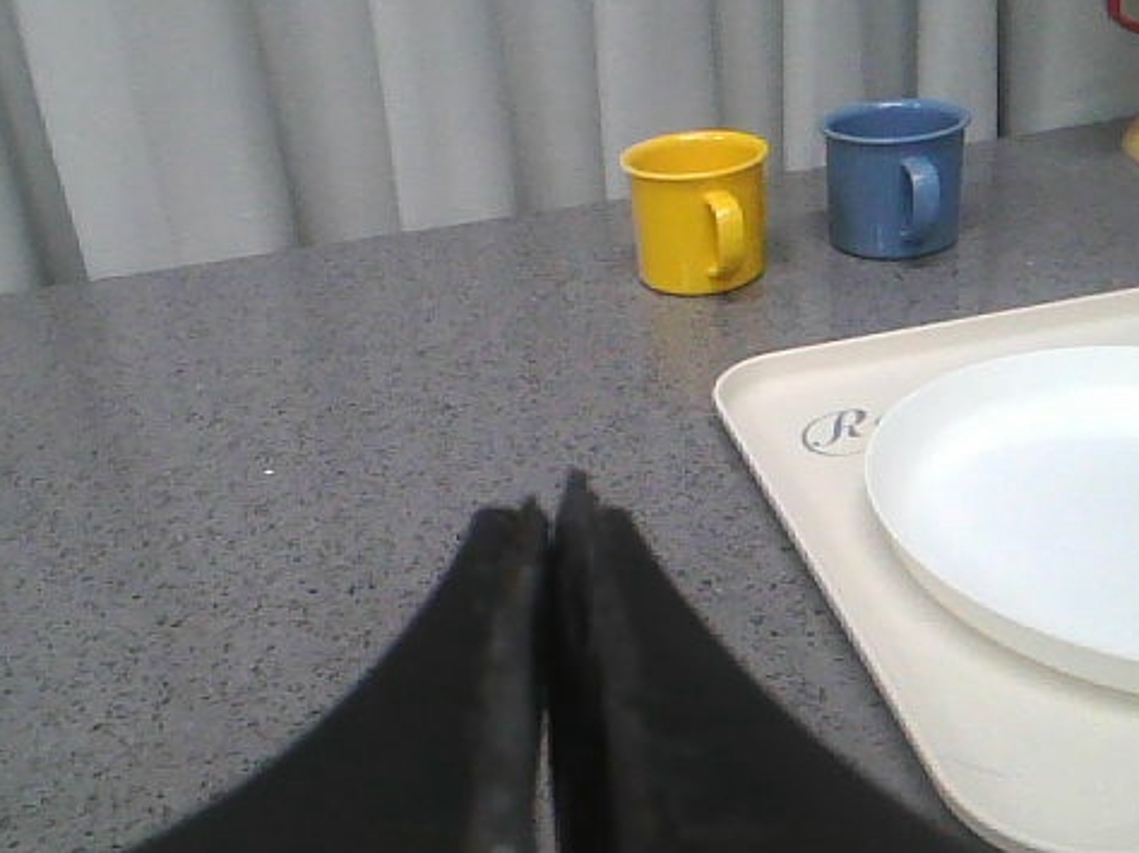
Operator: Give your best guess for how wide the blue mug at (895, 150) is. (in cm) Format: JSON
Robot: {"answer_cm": 7}
